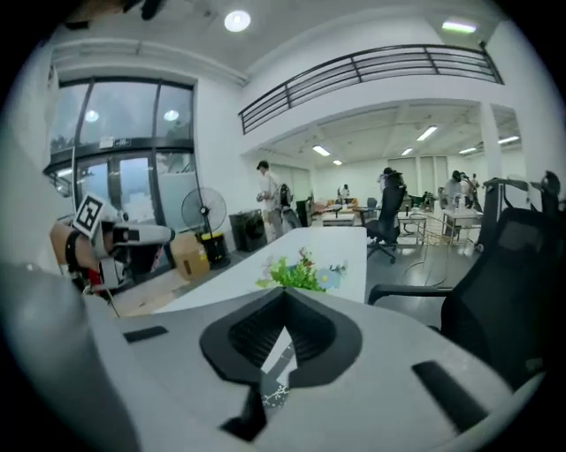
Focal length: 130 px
For the log: distance between the spot at pixel (166, 169) and the spot at pixel (375, 139)? [cm] Tell me briefly.

Around 565 cm.

distance camera the spot at pixel (263, 101)
[cm] Tell me briefly.

Around 275 cm.

depth of the spot at pixel (375, 139)
[cm] Tell me briefly.

326 cm.

What's the depth of the spot at pixel (233, 233) in this frame? [cm] Tell me briefly.

About 300 cm.

What is the depth value of the spot at pixel (166, 169)? [cm] Tell me briefly.

About 221 cm.

What is the distance between the camera and the spot at pixel (335, 222)? [cm] Tell me briefly.

The spot at pixel (335, 222) sits about 240 cm away.

